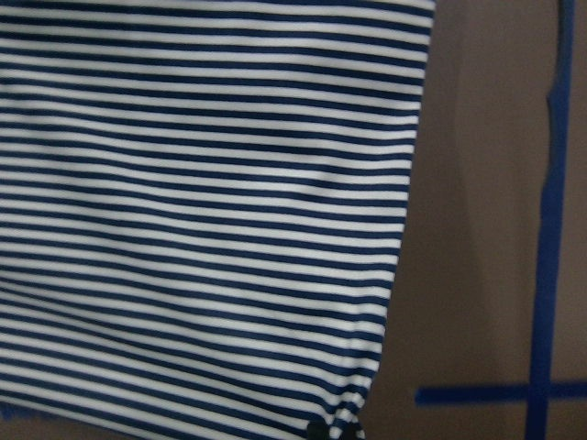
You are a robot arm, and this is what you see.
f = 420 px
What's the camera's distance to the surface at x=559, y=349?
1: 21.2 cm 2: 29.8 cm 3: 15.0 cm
1

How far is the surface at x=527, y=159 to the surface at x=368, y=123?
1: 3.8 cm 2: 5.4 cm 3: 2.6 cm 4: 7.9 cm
4

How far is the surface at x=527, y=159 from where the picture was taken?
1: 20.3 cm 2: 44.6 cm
1

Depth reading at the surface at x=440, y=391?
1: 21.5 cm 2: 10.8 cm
1

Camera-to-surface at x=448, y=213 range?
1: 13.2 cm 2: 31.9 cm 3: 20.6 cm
3

